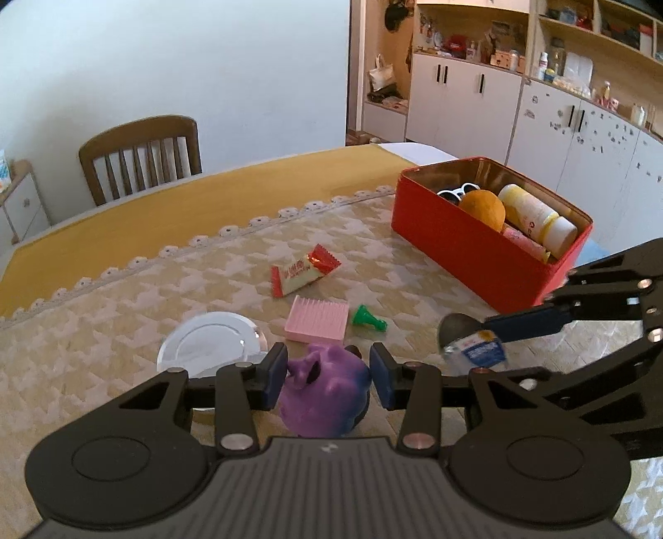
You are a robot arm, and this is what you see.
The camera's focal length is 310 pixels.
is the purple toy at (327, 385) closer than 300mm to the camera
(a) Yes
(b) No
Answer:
(a)
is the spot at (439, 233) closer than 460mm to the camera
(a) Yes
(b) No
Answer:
(a)
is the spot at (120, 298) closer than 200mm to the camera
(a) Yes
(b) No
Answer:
(b)
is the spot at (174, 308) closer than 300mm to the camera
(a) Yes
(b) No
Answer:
(a)
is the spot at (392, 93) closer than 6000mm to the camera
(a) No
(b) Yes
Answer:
(b)
